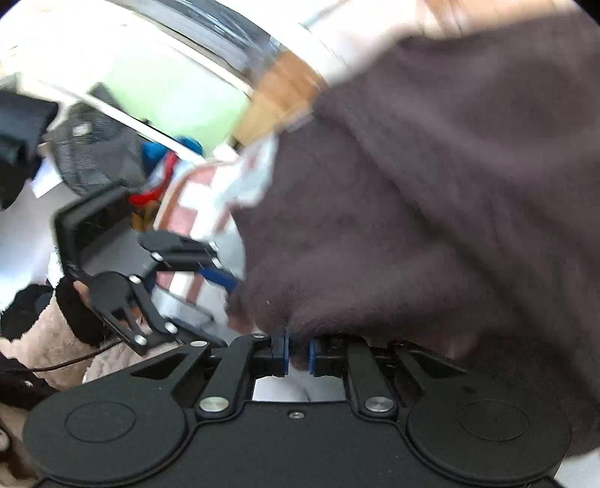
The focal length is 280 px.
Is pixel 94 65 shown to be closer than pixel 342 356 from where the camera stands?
No

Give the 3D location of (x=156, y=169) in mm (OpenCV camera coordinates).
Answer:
(-394, -260, 703)

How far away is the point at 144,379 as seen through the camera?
0.064 metres

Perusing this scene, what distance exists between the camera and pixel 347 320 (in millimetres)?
105

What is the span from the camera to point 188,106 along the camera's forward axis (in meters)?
0.870

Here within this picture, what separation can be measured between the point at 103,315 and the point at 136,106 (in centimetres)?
89.0

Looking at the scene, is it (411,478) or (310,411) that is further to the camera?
(310,411)

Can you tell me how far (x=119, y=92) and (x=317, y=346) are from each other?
1.061 metres

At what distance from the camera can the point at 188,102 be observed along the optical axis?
2.856 feet

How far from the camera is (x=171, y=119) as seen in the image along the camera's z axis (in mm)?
832

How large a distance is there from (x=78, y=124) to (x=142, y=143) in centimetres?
22.9

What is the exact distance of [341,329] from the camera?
10.5 cm

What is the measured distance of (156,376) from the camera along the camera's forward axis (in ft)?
0.251

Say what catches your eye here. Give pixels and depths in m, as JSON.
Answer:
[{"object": "red-and-white checked cloth", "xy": [195, 210], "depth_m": 0.611}]

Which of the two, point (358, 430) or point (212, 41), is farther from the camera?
point (212, 41)

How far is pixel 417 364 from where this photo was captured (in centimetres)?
7.6

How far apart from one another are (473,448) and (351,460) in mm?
27

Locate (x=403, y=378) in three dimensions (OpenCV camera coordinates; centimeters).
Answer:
(3.3, 3.6, 7.6)
